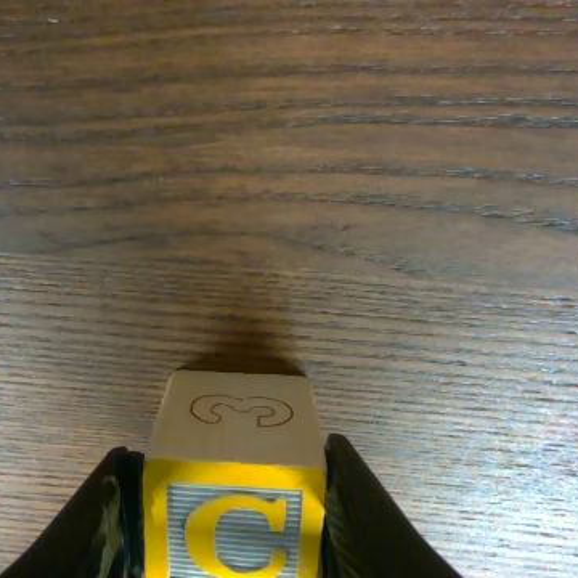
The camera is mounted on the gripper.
**Question:** Say the move that gets the fingers lined up with the wooden block.
**Answer:** Right by 0.004 meters and up by 0.012 meters

